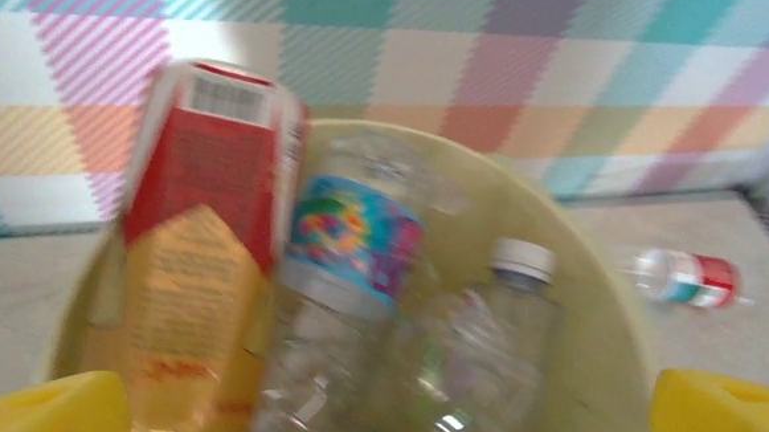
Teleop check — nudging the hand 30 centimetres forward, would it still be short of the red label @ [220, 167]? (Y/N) N
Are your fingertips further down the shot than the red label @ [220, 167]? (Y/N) Y
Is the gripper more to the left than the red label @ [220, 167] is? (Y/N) N
